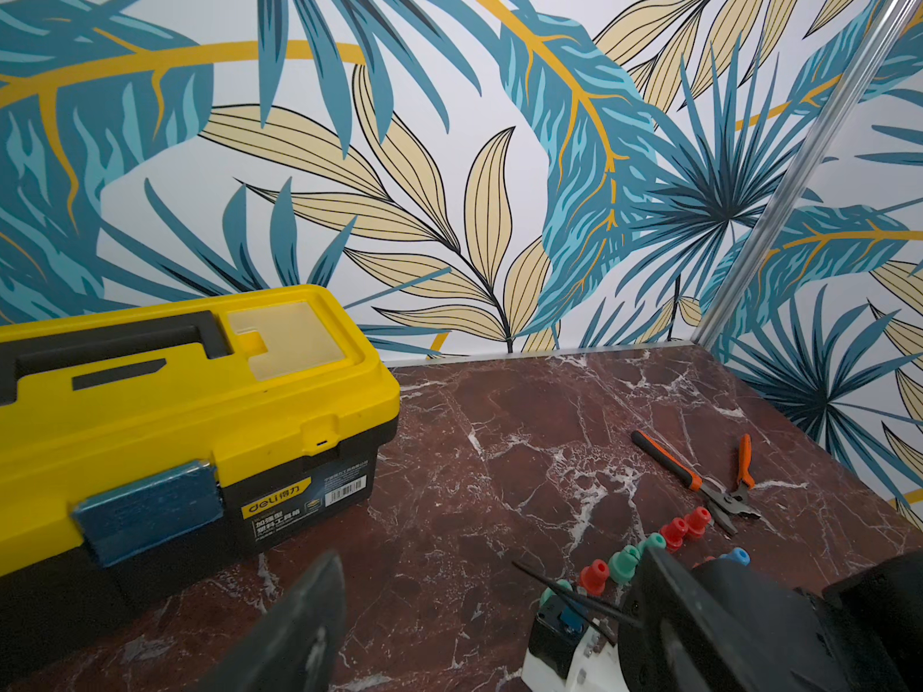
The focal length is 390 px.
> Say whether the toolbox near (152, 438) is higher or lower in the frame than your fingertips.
higher
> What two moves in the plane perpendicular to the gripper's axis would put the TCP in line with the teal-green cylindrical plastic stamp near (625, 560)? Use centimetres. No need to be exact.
14 cm right, 29 cm down
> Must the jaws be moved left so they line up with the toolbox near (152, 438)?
yes
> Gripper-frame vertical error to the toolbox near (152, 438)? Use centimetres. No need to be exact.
7 cm down
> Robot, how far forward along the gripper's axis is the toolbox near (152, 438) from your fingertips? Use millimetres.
approximately 125 mm
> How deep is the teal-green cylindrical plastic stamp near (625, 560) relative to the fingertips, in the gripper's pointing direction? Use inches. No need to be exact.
approximately 8 in
